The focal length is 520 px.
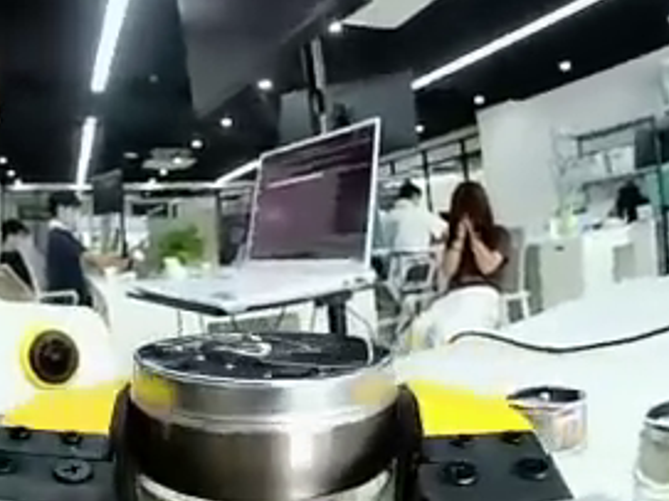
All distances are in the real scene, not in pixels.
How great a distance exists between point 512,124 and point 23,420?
6.16 m

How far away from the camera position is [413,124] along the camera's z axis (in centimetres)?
199.4

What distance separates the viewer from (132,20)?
3846 millimetres

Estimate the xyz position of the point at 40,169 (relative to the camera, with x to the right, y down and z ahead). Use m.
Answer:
(-3.782, -0.946, 5.939)

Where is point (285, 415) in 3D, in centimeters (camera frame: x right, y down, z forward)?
(-0.8, 2.9, 8.7)

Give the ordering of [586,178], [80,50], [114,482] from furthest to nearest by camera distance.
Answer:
1. [586,178]
2. [80,50]
3. [114,482]

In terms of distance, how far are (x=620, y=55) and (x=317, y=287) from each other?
566.0 cm

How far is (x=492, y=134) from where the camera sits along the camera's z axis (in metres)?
5.87

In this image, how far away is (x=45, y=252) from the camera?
125.26 inches

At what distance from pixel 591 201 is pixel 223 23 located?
5.12 m

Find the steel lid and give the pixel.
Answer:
[260,420]

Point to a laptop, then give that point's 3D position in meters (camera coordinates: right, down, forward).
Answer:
(314, 206), at (-0.034, -0.075, 0.886)

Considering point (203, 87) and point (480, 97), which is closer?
point (203, 87)

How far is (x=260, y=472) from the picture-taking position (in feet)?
0.28

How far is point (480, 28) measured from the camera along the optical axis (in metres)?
4.52

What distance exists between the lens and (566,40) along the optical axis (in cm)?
478.7

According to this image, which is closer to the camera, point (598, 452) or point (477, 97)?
point (598, 452)

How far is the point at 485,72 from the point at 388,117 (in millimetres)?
3997

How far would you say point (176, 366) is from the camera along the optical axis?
92 mm
